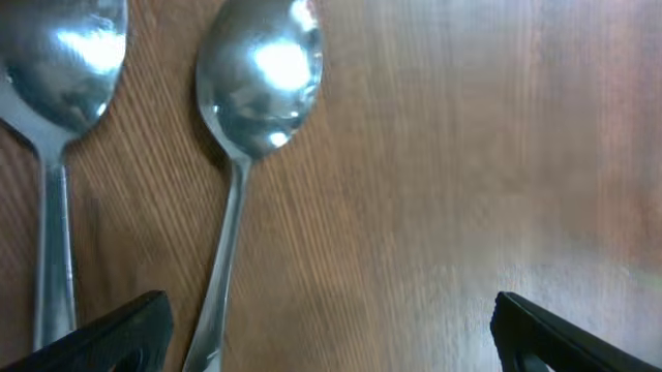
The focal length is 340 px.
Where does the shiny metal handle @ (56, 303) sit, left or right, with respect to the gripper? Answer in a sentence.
Horizontally, the shiny metal handle @ (56, 303) is offset from the gripper to the left.
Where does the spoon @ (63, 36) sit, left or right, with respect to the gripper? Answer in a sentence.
Horizontally, the spoon @ (63, 36) is offset from the gripper to the left.
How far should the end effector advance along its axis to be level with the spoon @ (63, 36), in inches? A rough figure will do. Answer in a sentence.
Only counting the approach direction, the spoon @ (63, 36) is forward of the fingertip plane by 2 in.
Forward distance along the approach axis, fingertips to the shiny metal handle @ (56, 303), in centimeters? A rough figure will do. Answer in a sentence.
The along-axis distance from the fingertips to the shiny metal handle @ (56, 303) works out to 4 cm.
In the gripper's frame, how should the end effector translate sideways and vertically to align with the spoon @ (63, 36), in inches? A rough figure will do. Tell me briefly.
Move 3 in left and 3 in up.
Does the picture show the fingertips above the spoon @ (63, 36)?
No.
